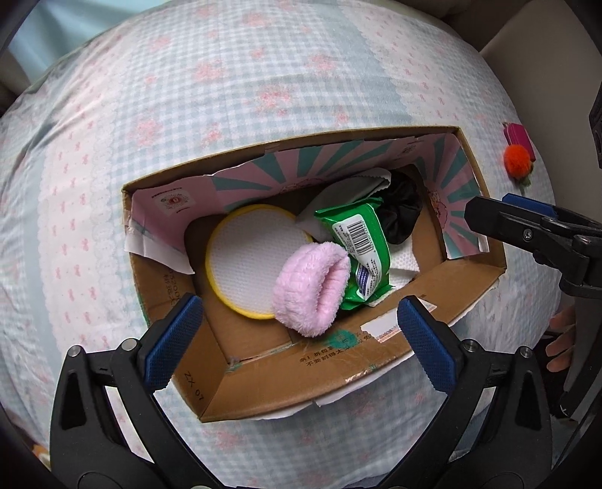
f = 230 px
Are the camera and pixel (x=157, y=218) separated by more than 3 inches?
Yes.
Quick one: depth of pixel (x=466, y=319)? In inches, please. No need to be exact.
Roughly 10 inches.
Who is nearer to the camera, pixel (x=116, y=318) or pixel (x=388, y=63)?
Pixel (x=116, y=318).
Out of pixel (x=360, y=145) and pixel (x=448, y=151), which one is the farther away?
Pixel (x=448, y=151).
